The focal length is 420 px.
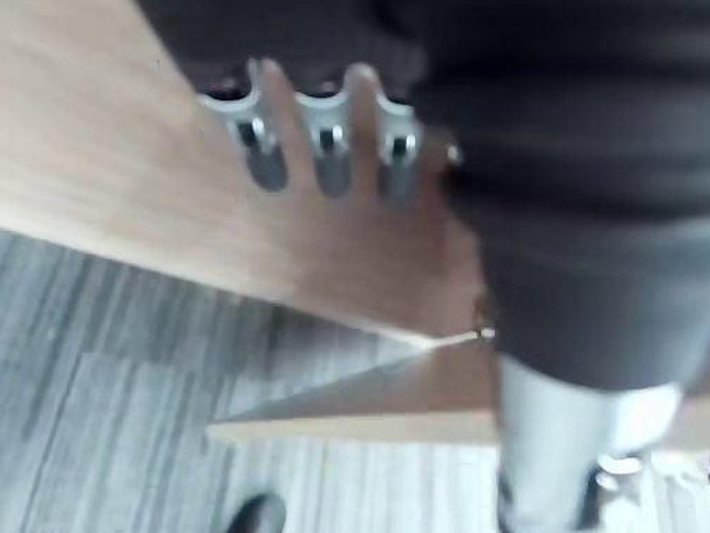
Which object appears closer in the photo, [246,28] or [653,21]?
[653,21]

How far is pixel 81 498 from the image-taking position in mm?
482

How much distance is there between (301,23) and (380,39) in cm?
2.0

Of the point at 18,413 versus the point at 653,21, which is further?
the point at 18,413

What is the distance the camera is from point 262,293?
24.91 inches

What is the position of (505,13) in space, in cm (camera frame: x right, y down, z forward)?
(1.5, -2.6, 4.2)

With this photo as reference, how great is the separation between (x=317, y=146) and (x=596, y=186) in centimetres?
9.5

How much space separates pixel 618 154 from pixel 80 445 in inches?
23.56

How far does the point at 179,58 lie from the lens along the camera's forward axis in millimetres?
100

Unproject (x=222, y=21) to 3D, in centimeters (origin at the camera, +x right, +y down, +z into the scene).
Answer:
(-2.6, -4.8, 8.7)

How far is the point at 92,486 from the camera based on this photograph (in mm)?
490

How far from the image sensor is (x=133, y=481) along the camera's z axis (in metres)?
0.511

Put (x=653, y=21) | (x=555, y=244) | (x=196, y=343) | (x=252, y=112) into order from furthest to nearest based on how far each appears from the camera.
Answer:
(x=196, y=343), (x=252, y=112), (x=555, y=244), (x=653, y=21)

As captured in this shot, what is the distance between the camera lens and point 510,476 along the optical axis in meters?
0.116

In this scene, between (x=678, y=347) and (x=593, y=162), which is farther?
(x=678, y=347)

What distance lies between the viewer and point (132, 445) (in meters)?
0.520

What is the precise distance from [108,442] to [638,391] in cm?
57.3

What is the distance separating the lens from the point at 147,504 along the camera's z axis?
51.2cm

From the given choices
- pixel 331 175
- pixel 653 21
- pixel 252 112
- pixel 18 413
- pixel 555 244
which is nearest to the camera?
pixel 653 21

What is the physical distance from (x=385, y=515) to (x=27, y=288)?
583 millimetres

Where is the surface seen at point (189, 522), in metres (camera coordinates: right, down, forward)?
(-0.200, 0.311, 0.529)

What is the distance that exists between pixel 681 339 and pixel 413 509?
749mm

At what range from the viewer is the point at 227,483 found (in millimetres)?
564
